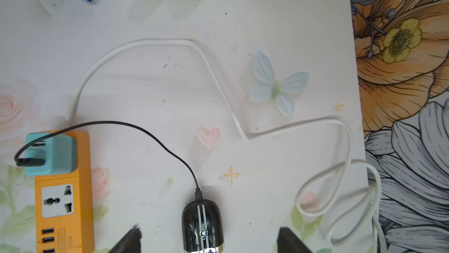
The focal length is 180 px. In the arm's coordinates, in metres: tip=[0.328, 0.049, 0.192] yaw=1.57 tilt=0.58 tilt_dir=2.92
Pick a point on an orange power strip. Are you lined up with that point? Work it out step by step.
Orange power strip: at (64, 222)
Spot straight below the gripper: (192, 179)
Gap right in the picture ≈ -0.156 m
Gap up in the picture ≈ -0.041 m
Picture right, in the arm's axes = (cos(yaw), sin(yaw)) = (cos(1.57), sin(1.57)) = (0.001, 1.000)
Picture up, in the arm's axes = (-sin(yaw), cos(yaw)) = (-1.000, 0.001)
Move = gap right × picture right + gap up × picture up = -0.156 × (0.001, 1.000) + (-0.041) × (-1.000, 0.001) = (0.041, -0.156) m
New position = tip + move = (0.328, 0.049) + (0.041, -0.156) = (0.369, -0.107) m
Length of the move = √(0.041² + (-0.156)²) = 0.161 m
Lined up (within 0.02 m)? 0.161 ≥ 0.02, so no
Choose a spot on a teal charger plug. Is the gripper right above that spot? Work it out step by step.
Teal charger plug: at (55, 149)
Spot straight below the gripper: (192, 179)
Gap right in the picture ≈ -0.146 m
Gap up in the picture ≈ 0.041 m
Picture right, in the arm's axes = (cos(yaw), sin(yaw)) = (cos(1.57), sin(1.57)) = (0.001, 1.000)
Picture up, in the arm's axes = (-sin(yaw), cos(yaw)) = (-1.000, 0.001)
Move = gap right × picture right + gap up × picture up = -0.146 × (0.001, 1.000) + 0.041 × (-1.000, 0.001) = (-0.041, -0.146) m
New position = tip + move = (0.328, 0.049) + (-0.041, -0.146) = (0.287, -0.097) m
Length of the move = √((-0.041)² + (-0.146)²) = 0.152 m
Lined up (within 0.02 m)? 0.152 ≥ 0.02, so no
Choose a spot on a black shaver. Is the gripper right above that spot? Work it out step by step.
Black shaver: at (202, 230)
Spot straight below the gripper: (192, 179)
Gap right in the picture ≈ 0.013 m
Gap up in the picture ≈ -0.057 m
Picture right, in the arm's axes = (cos(yaw), sin(yaw)) = (cos(1.57), sin(1.57)) = (0.001, 1.000)
Picture up, in the arm's axes = (-sin(yaw), cos(yaw)) = (-1.000, 0.001)
Move = gap right × picture right + gap up × picture up = 0.013 × (0.001, 1.000) + (-0.057) × (-1.000, 0.001) = (0.057, 0.013) m
New position = tip + move = (0.328, 0.049) + (0.057, 0.013) = (0.385, 0.062) m
Length of the move = √(0.057² + 0.013²) = 0.058 m
Lined up (within 0.02 m)? 0.058 ≥ 0.02, so no
